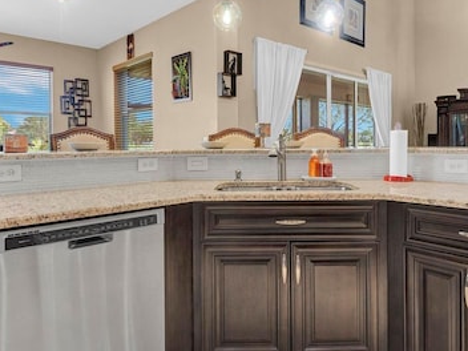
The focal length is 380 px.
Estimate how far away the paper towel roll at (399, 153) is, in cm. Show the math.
Opposite edges: (398, 129), (398, 176)
Actual size ≈ 26.4 cm
Size in the image = 176 - 129 = 47 px
Distance = focal length × actual size / size in the image = 380 × 26.4 / 47 = 213.4 cm
